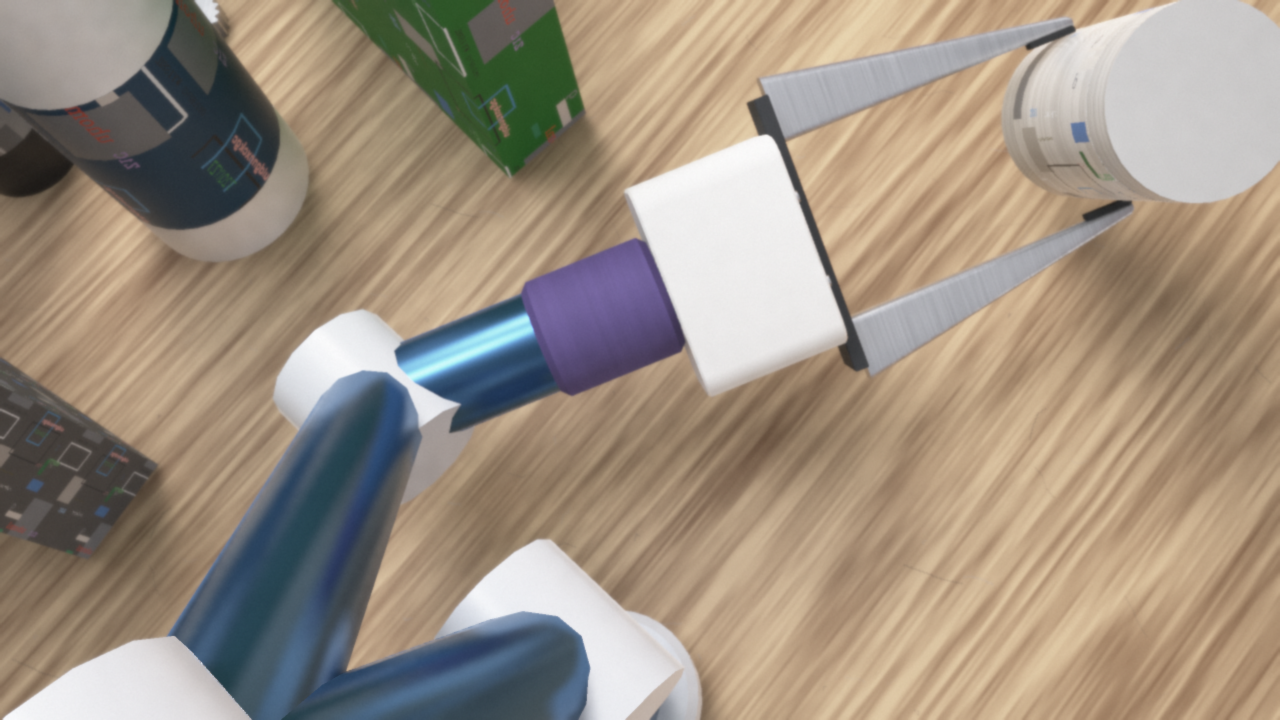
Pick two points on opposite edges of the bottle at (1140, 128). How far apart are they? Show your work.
True size ≈ 6.3 cm
Opposite edges: (1140, 12), (1140, 200)
Size in pixels = 200 - 12 = 188 px
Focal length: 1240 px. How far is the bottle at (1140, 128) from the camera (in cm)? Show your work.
Depth = focal length * true size / size in pixels = 1240 * 6.3 / 188 = 41.6 cm
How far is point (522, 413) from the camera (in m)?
0.594
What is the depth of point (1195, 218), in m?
0.590
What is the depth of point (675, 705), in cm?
51.0
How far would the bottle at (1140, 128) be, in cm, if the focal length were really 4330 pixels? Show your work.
Depth = focal length * true size / size in pixels = 4330 * 6.3 / 188 = 145.1 cm
